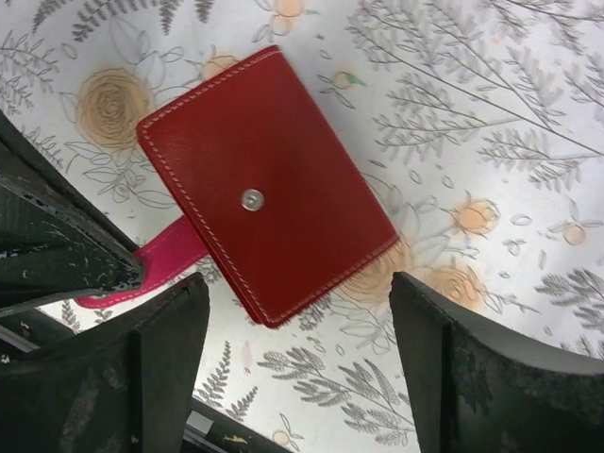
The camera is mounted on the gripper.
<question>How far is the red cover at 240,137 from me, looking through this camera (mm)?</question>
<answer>About 171 mm.</answer>
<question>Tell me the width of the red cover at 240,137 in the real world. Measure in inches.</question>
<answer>It measures about 2.8 in.</answer>
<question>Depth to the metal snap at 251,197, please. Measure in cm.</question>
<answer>That's 17.1 cm.</answer>
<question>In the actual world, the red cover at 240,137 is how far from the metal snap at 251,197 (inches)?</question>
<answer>About 1.0 in apart.</answer>
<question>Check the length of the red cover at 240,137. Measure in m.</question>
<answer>That's around 0.101 m.</answer>
